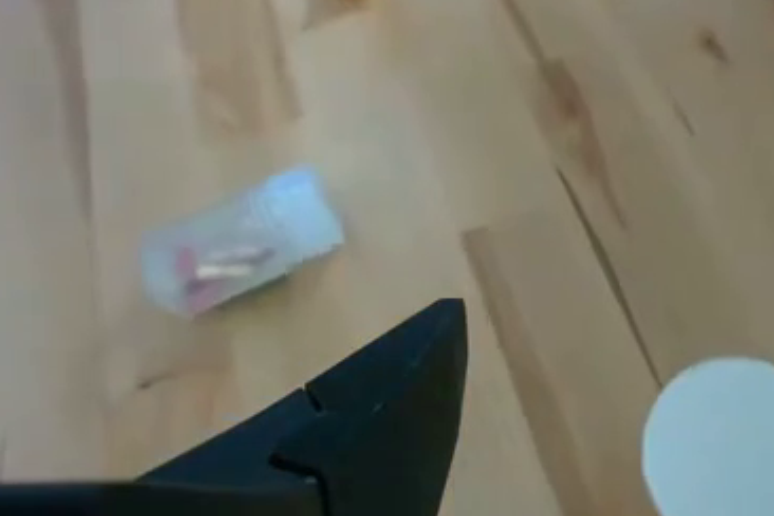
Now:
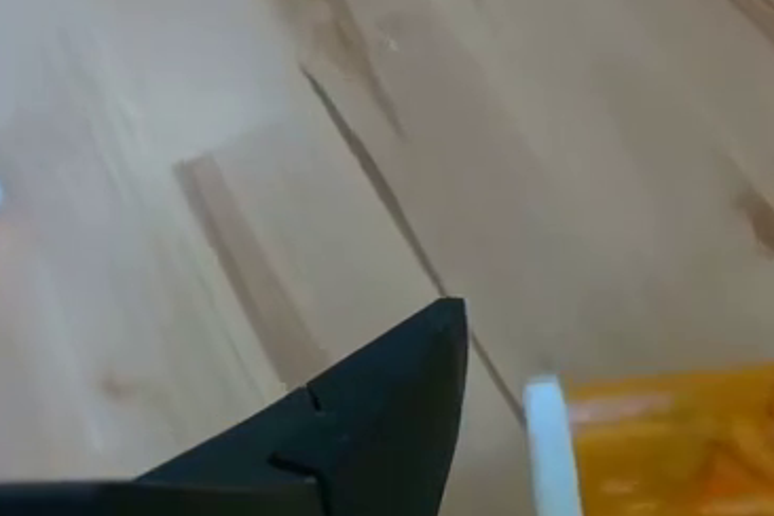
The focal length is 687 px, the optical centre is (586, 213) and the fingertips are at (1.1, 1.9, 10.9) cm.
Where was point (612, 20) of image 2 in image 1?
out of view
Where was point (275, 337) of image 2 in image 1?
[523, 377]
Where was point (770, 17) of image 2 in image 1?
out of view
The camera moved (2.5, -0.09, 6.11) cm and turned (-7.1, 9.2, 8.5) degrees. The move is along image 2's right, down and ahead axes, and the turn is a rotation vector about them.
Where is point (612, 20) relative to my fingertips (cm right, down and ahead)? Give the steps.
Match in image 1: out of view, so can't triangulate
Depth ≈ 21.0 cm
Right of the camera = (x - centre x) × depth / focal length = (612 - 586) × 21.0 / 687 = 0.8 cm
Down from the camera = (y - centre y) × depth / focal length = (20 - 213) × 21.0 / 687 = -5.9 cm
Offset = (right, down, depth) - fingertips = (0.8, -5.9, 21.0) - (1.1, 1.9, 10.9) = (-0.3, -7.8, 10.1) cm
Would the fingertips close on that exact spot? no
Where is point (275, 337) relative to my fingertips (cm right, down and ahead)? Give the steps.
Match in image 1: (523, 377)
Lens distortion: small
Without the rotation = (523, 377) rotated by (7.1, -9.2, -8.5) degrees = (431, 308)
Parallax in x = 431 - 275 = 156 px
Pixels from centre = 431 - 586 = -155 px
Depth = (focal length × move right - pixels from centre × move ahead) / parallax = (687 × 2.5 - (-155) × 6.11) / 156 = (1717.5 - (-947.05)) / 156 = 2664.55 / 156 = 17.1 cm
Right of the camera = (x - centre x) × depth / focal length = (275 - 586) × 17.1 / 687 = -7.7 cm
Down from the camera = (y - centre y) × depth / focal length = (337 - 213) × 17.1 / 687 = 3.1 cm
Offset = (right, down, depth) - fingertips = (-7.7, 3.1, 17.1) - (1.1, 1.9, 10.9) = (-8.8, 1.2, 6.2) cm
Would the fingertips close on that exact spot? no
